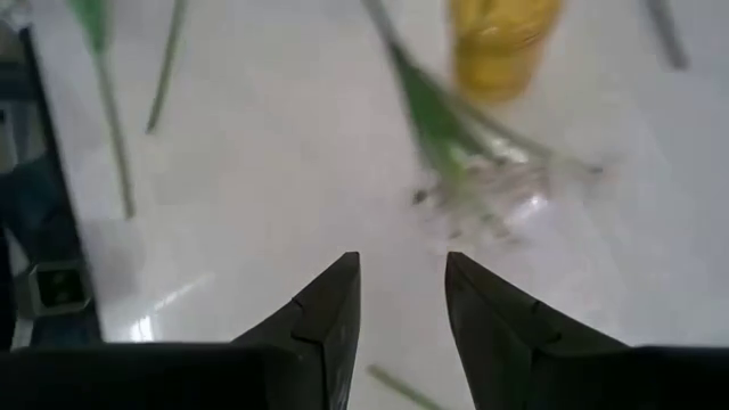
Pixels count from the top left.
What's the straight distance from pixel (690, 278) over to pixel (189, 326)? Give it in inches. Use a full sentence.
The estimated distance from pixel (189, 326) to pixel (690, 278) is 15.2 inches.
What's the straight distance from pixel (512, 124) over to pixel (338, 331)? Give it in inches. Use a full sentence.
The estimated distance from pixel (338, 331) to pixel (512, 124) is 10.0 inches.
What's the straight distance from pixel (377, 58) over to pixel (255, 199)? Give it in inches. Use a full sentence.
The estimated distance from pixel (255, 199) to pixel (377, 58) is 6.4 inches.
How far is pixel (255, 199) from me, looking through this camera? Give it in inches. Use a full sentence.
Pixel (255, 199) has a depth from the camera of 12.9 inches.
